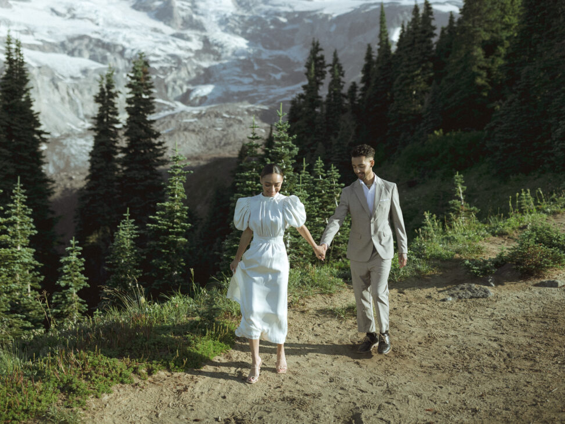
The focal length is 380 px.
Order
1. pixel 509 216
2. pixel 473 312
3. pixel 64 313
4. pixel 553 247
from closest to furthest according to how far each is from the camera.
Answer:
pixel 473 312
pixel 553 247
pixel 509 216
pixel 64 313

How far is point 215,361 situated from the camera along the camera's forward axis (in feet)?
17.1

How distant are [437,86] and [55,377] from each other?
4349 centimetres

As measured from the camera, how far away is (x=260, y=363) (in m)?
4.94

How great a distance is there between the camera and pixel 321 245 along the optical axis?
4900 mm

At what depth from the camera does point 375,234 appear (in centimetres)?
508

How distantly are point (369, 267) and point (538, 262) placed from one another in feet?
15.1

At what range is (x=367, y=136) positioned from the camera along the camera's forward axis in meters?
51.5

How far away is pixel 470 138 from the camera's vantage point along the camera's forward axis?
110 feet

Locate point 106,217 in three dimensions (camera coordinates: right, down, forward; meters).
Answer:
(-14.33, 0.47, 30.62)

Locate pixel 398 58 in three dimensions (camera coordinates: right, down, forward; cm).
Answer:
(1496, -1976, 4884)

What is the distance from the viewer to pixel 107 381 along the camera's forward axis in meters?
4.46

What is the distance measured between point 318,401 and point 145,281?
18858 millimetres

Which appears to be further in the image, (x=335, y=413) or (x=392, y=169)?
(x=392, y=169)

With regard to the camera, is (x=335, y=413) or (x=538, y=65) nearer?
(x=335, y=413)

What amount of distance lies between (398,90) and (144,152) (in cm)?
3054

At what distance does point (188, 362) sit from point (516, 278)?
6527mm

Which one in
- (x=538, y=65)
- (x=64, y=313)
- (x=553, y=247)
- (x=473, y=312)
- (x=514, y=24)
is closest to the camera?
(x=473, y=312)

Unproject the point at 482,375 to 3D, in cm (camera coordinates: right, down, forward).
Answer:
(244, 199, 462)

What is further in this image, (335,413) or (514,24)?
(514,24)

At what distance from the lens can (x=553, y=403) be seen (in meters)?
3.85

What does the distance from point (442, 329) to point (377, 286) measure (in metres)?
1.83

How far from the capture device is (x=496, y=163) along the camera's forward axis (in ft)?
91.5
